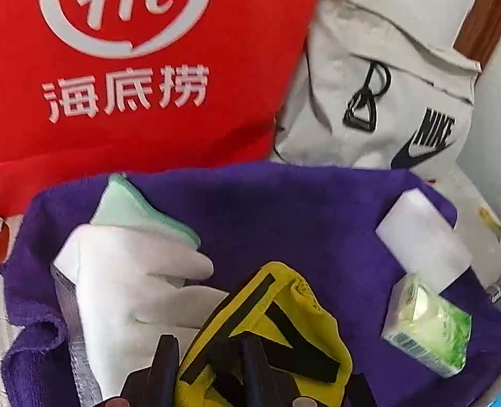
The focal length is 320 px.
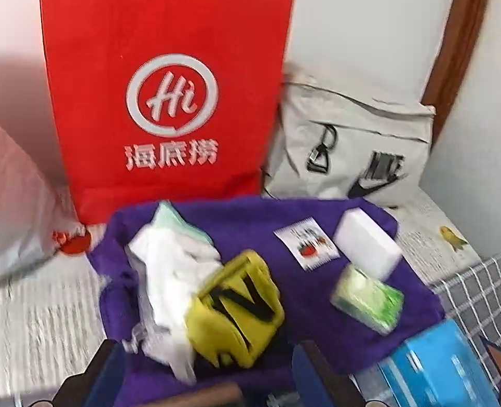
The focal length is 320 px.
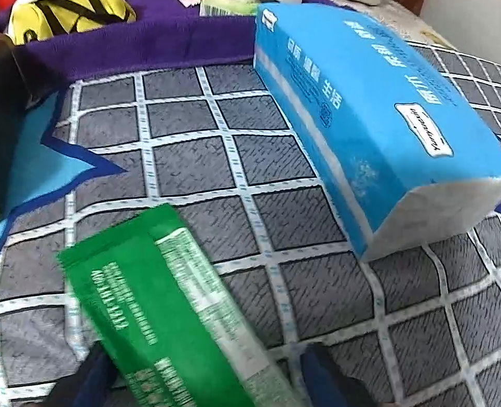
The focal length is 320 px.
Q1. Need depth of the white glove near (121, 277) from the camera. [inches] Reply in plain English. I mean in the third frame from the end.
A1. Maybe 5.0 in.

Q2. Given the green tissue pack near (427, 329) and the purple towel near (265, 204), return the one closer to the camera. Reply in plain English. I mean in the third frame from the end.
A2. The green tissue pack is closest.

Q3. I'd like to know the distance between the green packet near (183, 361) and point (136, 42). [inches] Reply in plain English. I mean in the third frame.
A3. Around 7.7 in, point to point.

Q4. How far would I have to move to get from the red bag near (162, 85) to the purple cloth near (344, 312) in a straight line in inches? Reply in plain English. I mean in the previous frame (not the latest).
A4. They're about 11.5 in apart.

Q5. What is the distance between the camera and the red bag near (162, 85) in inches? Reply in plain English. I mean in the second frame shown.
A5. It's about 10.8 in away.

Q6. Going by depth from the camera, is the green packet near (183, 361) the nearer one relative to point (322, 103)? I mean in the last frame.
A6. yes

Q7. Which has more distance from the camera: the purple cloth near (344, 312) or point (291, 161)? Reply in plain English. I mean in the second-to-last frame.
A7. Point (291, 161) lies farther out.

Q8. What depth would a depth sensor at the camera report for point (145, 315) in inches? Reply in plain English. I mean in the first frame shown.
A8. The camera is 4.9 in from point (145, 315).

